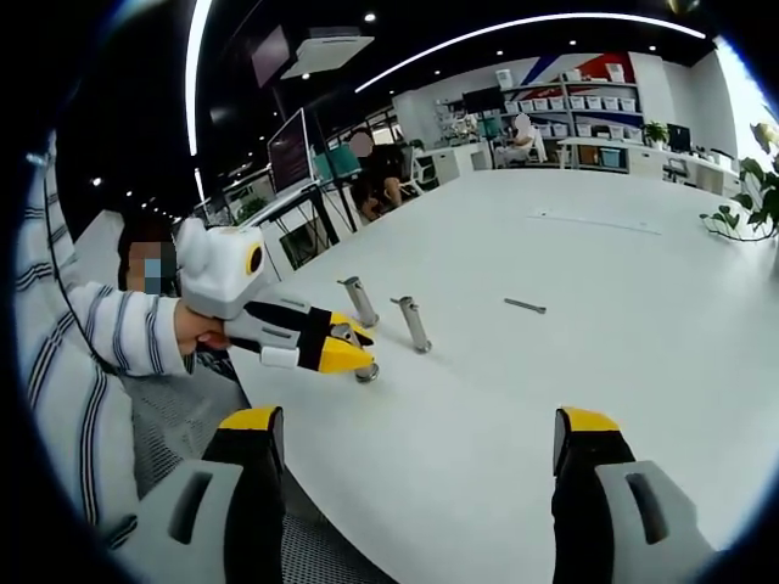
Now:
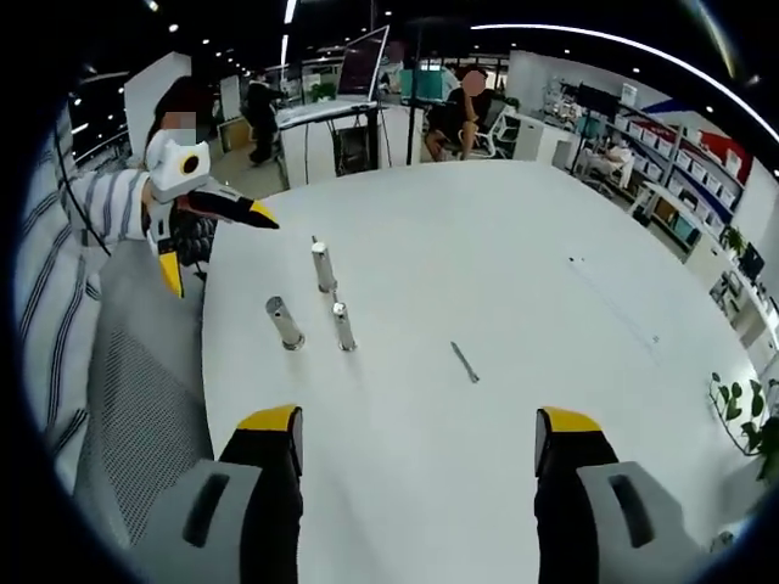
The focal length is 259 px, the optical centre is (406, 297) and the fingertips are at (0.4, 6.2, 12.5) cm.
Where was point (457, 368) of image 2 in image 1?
[523, 312]
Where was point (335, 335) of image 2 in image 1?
[406, 347]
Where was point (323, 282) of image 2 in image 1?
[365, 319]
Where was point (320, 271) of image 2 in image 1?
[359, 307]
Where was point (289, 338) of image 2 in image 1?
[363, 371]
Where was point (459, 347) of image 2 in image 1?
[513, 299]
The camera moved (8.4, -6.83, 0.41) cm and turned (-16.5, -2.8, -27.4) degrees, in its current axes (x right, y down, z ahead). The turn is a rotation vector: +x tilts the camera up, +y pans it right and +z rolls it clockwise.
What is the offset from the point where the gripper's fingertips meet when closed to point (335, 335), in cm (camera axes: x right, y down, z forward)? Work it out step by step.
In image 1: (406, 347)
Lens distortion: small
With the camera's turn undone = (406, 347) rotated by (16.5, 2.8, 27.4) degrees = (413, 272)
Parallax in x = 413 - 335 = 78 px
Pixels from centre = 413 - 406 = 7 px
Depth = (focal length × move right - pixels from centre × move ahead) / parallax = (259 × 8.4 - 7 × 0.41) / 78 = (2175.6 - 2.87) / 78 = 2172.73 / 78 = 27.9 cm
Right of the camera ≈ -7.9 cm
Down from the camera ≈ 4.2 cm
From the fingertips = (right, down, depth) - fingertips = (-7.9, 4.2, 27.9) - (0.4, 6.2, 12.5) = (-8.3, -2.0, 15.4) cm
Between the fingers? no
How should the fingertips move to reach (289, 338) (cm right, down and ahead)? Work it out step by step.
In image 1: (363, 371)
Lens distortion: too large to triangulate
Depth ≈ 24.7 cm
Right of the camera ≈ -12.2 cm
Down from the camera ≈ 4.3 cm
From the fingertips = (right, down, depth) - fingertips = (-12.2, 4.3, 24.7) - (0.4, 6.2, 12.5) = (-12.6, -1.9, 12.2) cm
Between the fingers? no
